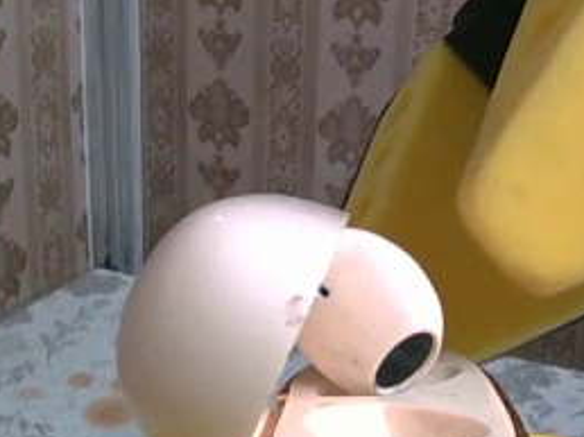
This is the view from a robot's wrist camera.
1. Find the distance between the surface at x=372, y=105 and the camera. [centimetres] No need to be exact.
It's 80 centimetres away.
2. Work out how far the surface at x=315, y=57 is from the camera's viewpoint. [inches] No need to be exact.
I'd estimate 32 inches.
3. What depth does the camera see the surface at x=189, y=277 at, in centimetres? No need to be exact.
I'd say 6 centimetres.
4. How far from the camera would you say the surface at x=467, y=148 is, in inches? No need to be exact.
Estimated at 6 inches.
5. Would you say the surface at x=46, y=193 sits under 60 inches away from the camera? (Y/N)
Y.
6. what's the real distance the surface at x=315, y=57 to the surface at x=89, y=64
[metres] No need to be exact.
The distance is about 0.24 metres.
